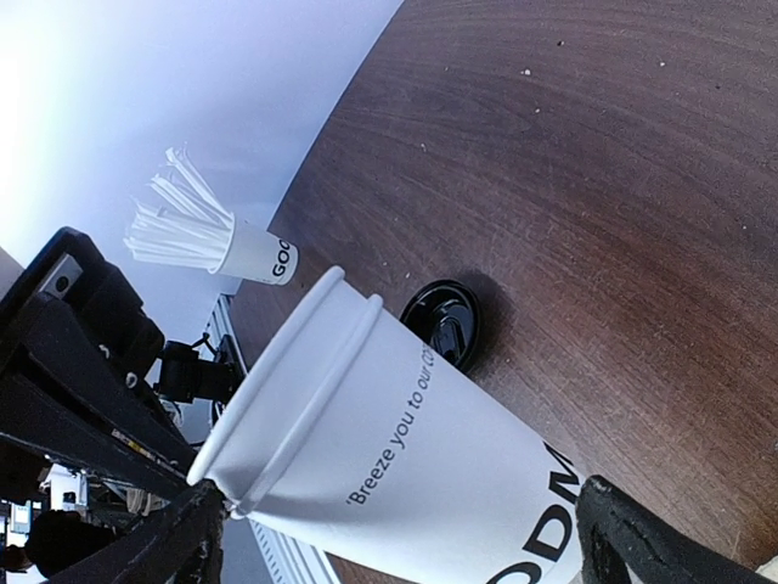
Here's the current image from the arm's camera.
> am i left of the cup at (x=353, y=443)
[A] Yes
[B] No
[B]
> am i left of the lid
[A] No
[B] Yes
[B]
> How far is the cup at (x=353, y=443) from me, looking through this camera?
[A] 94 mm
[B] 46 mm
[A]
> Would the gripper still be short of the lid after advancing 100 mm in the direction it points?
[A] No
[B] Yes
[B]
